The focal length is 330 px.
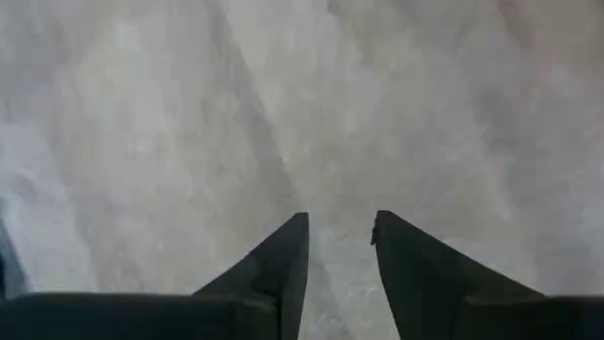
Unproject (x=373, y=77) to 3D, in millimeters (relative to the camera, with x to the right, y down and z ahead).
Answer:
(32, -42, 149)

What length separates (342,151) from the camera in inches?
5.92

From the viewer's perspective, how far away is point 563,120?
0.14 m

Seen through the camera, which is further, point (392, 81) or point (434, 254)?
point (392, 81)

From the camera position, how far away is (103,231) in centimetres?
16.7

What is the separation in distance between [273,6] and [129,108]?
87mm

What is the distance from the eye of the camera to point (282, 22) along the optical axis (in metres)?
0.16

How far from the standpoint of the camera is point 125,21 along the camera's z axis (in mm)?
167

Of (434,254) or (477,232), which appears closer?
(434,254)

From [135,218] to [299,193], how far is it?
8.3 centimetres

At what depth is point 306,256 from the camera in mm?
86

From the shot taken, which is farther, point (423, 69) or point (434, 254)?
point (423, 69)

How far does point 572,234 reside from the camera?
13.6cm

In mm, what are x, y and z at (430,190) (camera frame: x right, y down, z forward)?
(57, 9, 144)

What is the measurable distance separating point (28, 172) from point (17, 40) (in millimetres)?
69

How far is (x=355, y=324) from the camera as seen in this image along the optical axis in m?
0.15

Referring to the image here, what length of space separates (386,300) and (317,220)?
0.05 m

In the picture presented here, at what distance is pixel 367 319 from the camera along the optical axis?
147mm

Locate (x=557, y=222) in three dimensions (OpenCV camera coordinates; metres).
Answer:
(0.109, 0.023, 0.137)

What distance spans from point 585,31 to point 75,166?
0.807 feet
